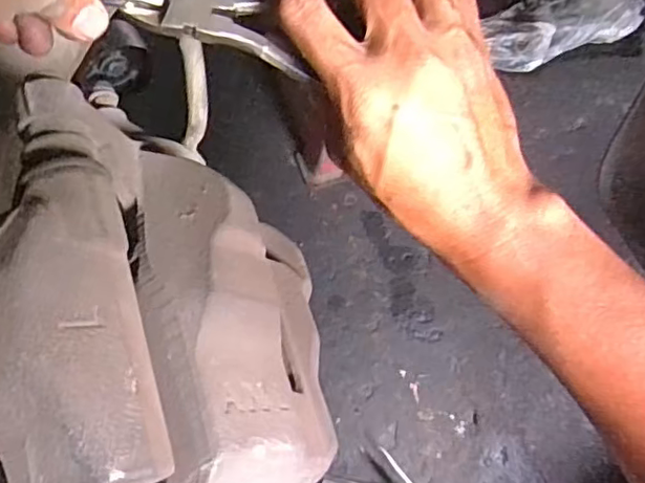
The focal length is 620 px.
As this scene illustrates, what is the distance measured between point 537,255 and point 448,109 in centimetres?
7.5

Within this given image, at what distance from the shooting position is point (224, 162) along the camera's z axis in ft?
2.419

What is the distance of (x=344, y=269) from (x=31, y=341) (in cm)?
54.5

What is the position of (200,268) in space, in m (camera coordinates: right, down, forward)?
(-0.036, 0.008, 0.182)

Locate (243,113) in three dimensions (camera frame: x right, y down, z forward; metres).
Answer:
(-0.093, -0.151, 0.732)

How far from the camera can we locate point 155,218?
7.64 inches

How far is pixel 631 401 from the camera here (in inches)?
10.15

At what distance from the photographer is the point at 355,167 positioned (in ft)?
0.909

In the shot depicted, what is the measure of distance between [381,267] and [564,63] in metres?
0.350

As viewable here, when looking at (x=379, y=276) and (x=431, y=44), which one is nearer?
(x=431, y=44)

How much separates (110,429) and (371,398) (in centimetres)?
51.0

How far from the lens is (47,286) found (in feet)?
0.485

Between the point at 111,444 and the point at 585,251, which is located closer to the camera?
the point at 111,444

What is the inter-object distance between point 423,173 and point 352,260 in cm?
41.2

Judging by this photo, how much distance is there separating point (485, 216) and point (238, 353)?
0.141 meters

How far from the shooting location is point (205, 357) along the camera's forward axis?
0.171 m

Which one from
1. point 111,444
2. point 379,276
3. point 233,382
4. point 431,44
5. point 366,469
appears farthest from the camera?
point 379,276

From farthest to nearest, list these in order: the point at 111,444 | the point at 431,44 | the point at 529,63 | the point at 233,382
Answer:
the point at 529,63 > the point at 431,44 > the point at 233,382 > the point at 111,444

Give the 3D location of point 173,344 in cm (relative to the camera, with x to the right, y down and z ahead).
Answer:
(-4.1, 2.9, 17.1)

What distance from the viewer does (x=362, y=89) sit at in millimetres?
254

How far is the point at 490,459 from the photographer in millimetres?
611

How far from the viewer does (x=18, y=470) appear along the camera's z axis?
5.32 inches

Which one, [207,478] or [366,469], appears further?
[366,469]
